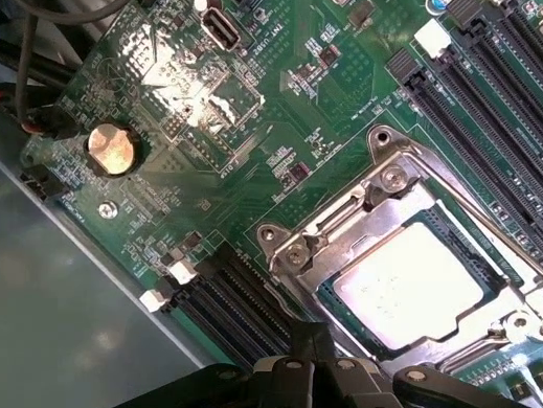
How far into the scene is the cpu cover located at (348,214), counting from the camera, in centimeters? 14.6 centimeters.
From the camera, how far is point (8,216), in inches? 6.3 inches.
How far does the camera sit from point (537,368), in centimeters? 15.3 centimeters.
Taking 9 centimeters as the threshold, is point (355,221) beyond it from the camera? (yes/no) Yes.
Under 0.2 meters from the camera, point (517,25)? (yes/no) Yes.
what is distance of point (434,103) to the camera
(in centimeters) 13.0 centimeters.
